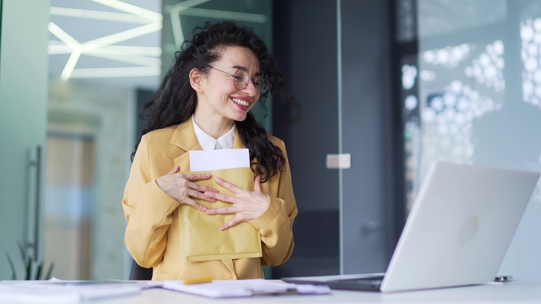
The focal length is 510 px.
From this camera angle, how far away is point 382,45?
3453 mm

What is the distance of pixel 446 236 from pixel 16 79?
2.96m

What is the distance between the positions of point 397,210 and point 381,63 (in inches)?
38.9

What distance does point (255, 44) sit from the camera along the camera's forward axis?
73.2 inches

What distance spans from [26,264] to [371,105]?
2.39 meters

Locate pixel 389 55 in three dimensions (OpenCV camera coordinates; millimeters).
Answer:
(808, -653, 3459)

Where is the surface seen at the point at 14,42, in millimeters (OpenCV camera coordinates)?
(-1575, -675, 3133)

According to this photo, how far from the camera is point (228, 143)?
183 centimetres

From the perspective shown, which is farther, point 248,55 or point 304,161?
point 304,161

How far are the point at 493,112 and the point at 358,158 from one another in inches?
33.4

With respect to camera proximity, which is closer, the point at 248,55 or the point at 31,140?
the point at 248,55

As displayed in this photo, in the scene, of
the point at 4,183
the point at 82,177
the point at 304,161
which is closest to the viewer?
the point at 4,183

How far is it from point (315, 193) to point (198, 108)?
75.6 inches

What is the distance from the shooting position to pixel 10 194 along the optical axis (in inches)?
121

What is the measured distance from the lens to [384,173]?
134 inches

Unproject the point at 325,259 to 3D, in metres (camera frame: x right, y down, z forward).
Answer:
(0.38, 0.75, 3.58)

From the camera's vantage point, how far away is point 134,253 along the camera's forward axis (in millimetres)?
1566

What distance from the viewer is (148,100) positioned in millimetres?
2182

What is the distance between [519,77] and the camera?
278 cm

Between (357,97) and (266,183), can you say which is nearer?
(266,183)

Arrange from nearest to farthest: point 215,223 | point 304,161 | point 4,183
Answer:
1. point 215,223
2. point 4,183
3. point 304,161

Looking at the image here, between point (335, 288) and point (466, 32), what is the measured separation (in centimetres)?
261

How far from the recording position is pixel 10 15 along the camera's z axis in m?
3.10
